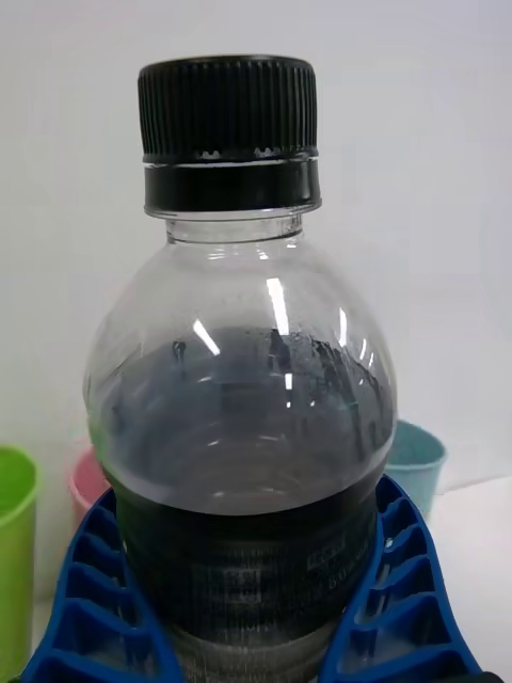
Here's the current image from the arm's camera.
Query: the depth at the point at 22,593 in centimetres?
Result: ~28.9 cm
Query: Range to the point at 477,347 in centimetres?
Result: ~71.1 cm
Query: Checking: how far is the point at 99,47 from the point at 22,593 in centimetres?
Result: ~44.6 cm
